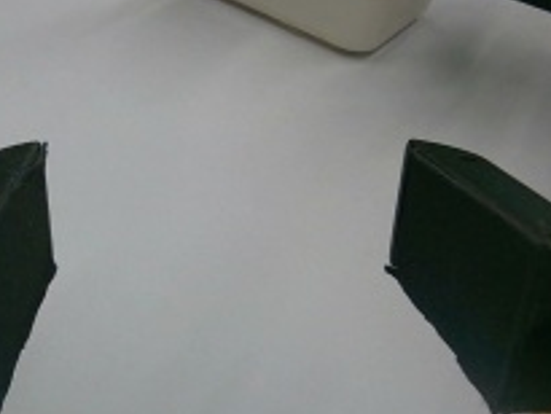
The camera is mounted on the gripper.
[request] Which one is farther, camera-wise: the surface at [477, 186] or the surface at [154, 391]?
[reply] The surface at [154, 391].
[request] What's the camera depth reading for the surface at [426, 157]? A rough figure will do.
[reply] 10 cm.
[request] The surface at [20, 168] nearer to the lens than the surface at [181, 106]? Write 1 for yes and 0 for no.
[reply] 1
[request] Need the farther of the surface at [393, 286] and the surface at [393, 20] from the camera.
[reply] The surface at [393, 20].
